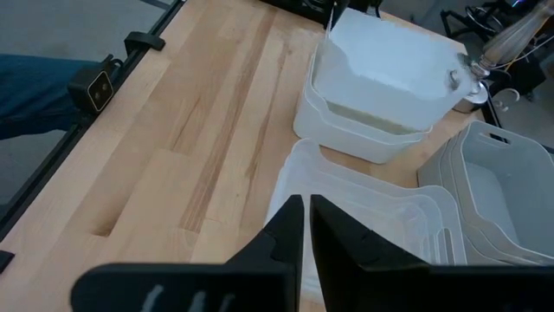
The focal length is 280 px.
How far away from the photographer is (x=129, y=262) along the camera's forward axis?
302 mm

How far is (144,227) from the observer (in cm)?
32.4

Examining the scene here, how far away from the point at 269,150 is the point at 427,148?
1.033ft

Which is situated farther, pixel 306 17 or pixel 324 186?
pixel 306 17

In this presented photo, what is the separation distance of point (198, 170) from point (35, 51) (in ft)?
5.246

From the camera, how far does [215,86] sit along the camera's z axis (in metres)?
0.475

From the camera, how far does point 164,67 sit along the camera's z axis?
468mm

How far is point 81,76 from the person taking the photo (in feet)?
1.155

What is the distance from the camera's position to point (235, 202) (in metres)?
0.371

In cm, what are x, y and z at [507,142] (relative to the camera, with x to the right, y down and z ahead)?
(37.0, -2.4, 44.8)

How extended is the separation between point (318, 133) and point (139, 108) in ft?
0.897

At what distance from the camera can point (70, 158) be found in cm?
34.5

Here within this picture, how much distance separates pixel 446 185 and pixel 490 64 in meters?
0.364

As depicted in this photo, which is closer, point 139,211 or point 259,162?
point 139,211

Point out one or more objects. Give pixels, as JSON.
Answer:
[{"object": "top white basket", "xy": [380, 70]}, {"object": "clear baskets", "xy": [363, 216]}]

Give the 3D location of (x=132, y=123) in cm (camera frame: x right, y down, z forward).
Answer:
(-20.6, -4.7, 39.4)

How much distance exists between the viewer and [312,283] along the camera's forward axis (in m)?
0.335

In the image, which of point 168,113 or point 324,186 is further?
point 168,113
